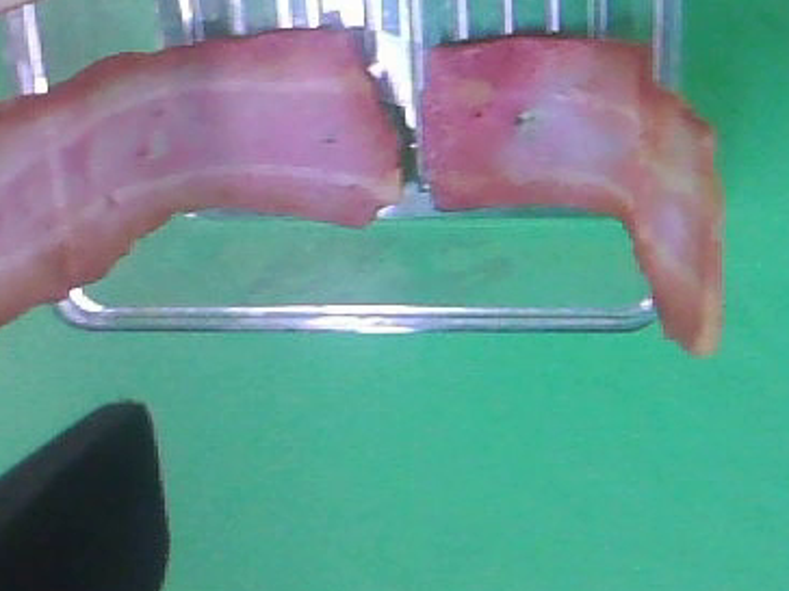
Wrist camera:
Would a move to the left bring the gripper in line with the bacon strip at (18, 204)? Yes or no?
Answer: yes
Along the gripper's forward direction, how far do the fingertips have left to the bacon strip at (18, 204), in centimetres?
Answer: 10.0 cm
